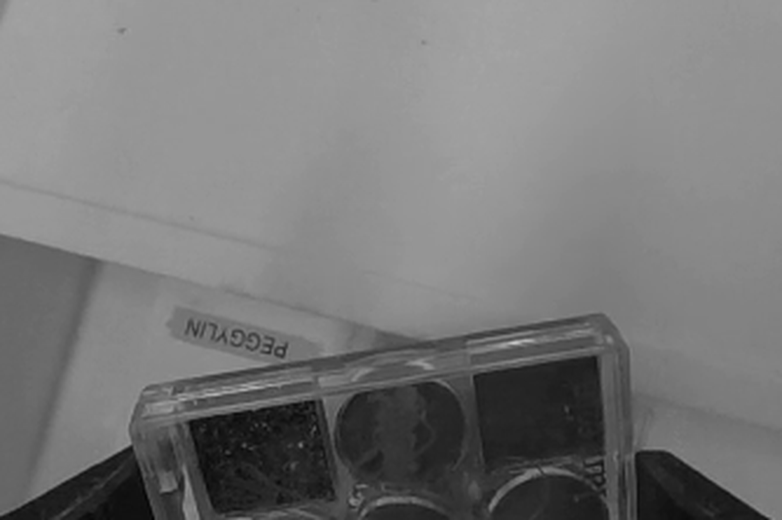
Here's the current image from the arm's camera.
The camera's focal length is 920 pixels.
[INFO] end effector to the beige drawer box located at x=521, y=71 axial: 7 cm
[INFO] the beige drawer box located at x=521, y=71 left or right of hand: Right
